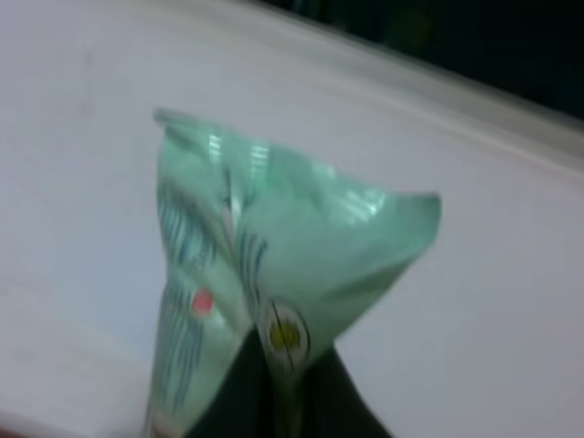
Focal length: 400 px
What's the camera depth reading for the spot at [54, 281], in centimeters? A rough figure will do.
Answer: Its depth is about 28 cm.
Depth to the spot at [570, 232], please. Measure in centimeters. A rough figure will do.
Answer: Looks like 25 cm.
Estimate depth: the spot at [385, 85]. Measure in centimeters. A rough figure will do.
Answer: Around 24 cm.
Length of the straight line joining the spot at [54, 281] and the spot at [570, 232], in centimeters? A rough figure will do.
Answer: About 35 cm apart.
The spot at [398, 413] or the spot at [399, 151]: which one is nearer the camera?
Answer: That's the spot at [399, 151].
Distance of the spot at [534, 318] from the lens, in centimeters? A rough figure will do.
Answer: About 27 cm.
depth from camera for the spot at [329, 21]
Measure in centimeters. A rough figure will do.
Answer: Estimated at 26 cm.
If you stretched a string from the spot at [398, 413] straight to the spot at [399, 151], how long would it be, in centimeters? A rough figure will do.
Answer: Straight line: 21 cm.
